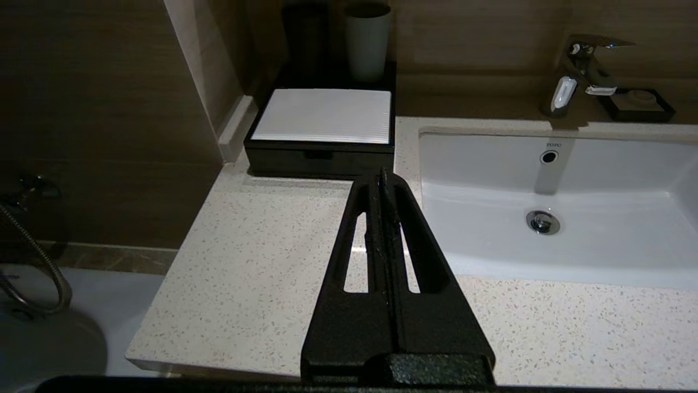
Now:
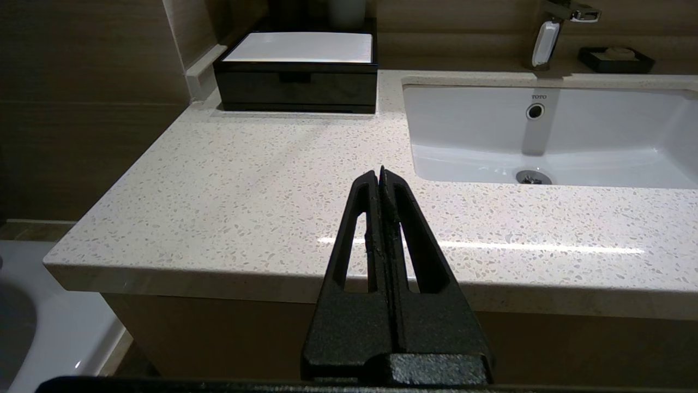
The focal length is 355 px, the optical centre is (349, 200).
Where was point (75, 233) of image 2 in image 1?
[145, 326]
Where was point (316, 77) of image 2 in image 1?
[337, 154]
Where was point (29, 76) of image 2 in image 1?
[81, 141]
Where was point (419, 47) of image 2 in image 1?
[438, 87]
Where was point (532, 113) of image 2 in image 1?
[546, 158]
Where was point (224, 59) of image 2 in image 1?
[253, 135]
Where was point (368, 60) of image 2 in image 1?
[386, 135]
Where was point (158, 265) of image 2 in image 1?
[214, 364]
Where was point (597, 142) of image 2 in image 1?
[609, 184]
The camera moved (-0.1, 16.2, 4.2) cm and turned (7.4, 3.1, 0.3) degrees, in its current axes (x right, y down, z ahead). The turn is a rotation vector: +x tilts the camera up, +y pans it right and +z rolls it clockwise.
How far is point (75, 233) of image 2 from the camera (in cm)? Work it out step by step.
In image 1: (145, 326)
Lens distortion: small
Without the rotation = (145, 326) rotated by (-7.4, -3.1, -0.3) degrees = (106, 387)
Disparity in y = 387 − 233 = 154 px
Pixels from centre = 387 − 200 = 187 px
Depth = (focal length × move down − pixels from centre × move ahead) / disparity = (355 × 16.2 − 187 × 4.2) / 154 = (5751 − 785.4) / 154 = 4965.6 / 154 = 32.2 cm
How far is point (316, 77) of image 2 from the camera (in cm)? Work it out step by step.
In image 1: (337, 154)
Lens distortion: small
Without the rotation = (337, 154) rotated by (-7.4, -3.1, -0.3) degrees = (318, 200)
Disparity in y = 200 − 77 = 123 px
Pixels from centre = 200 − 200 = 0 px
Depth = (focal length × move down − pixels from centre × move ahead) / disparity = (355 × 16.2 − 0 × 4.2) / 123 = (5751 − 0) / 123 = 5751 / 123 = 46.8 cm
